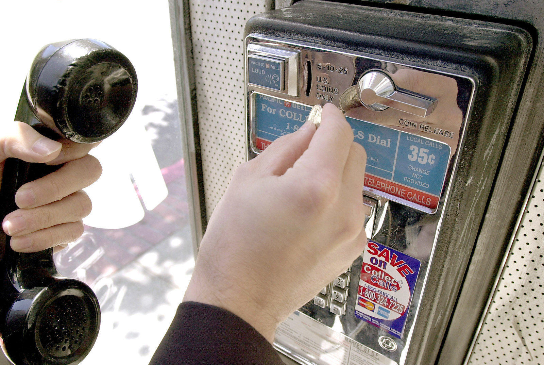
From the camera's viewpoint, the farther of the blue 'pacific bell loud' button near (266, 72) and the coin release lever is the blue 'pacific bell loud' button.
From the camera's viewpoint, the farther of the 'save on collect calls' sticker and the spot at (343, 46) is the 'save on collect calls' sticker.
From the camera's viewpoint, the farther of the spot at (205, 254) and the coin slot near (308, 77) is the coin slot near (308, 77).
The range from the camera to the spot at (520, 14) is 14.6 inches.
